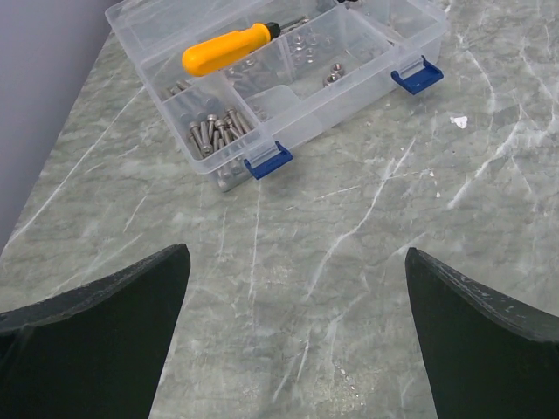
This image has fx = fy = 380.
The distance between the lens and the surface at (199, 193) is 10.7 inches.
The z-distance from the camera to the surface at (272, 281) is 9.0 inches.
The surface at (199, 193) and the surface at (537, 216) sit about 8.6 inches from each other.
The distance between the lens and the surface at (516, 93) is 9.9 inches.
Of the two, the surface at (450, 131) and the surface at (22, 390), the farther is the surface at (450, 131).
The distance from the camera to the surface at (537, 216) comes out to 8.2 inches.
The distance of the surface at (516, 93) from the surface at (144, 213) is about 10.9 inches.
